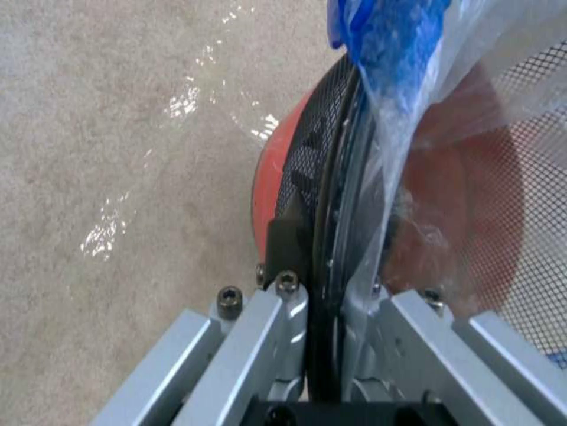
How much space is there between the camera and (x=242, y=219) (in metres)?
0.43

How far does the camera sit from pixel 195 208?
1.381 ft

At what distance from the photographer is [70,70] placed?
42.8cm

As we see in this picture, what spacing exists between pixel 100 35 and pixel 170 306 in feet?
1.08

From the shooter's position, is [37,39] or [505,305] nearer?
[505,305]

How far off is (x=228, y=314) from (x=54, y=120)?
0.47 meters

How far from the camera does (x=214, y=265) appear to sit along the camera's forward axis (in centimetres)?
41.5

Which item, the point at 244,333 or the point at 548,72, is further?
the point at 548,72

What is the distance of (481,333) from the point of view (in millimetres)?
76

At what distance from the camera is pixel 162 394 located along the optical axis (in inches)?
2.61

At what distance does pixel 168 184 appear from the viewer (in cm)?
42.1

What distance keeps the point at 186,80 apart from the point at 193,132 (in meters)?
0.06

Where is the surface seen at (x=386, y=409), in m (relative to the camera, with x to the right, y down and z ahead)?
(0.023, 0.033, 0.063)

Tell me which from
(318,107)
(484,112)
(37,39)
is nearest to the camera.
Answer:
(318,107)

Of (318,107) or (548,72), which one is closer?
(318,107)

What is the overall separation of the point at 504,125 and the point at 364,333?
0.16 m

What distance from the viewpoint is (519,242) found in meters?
0.19

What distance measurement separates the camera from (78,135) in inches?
16.44

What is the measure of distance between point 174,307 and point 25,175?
257mm

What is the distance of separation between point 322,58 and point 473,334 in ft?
1.47

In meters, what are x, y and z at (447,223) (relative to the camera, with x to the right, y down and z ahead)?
(0.129, 0.007, 0.221)

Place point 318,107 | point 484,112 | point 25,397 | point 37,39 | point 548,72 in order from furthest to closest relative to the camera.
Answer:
1. point 37,39
2. point 25,397
3. point 484,112
4. point 548,72
5. point 318,107

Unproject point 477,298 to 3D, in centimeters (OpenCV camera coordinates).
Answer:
(14.5, 4.8, 21.0)
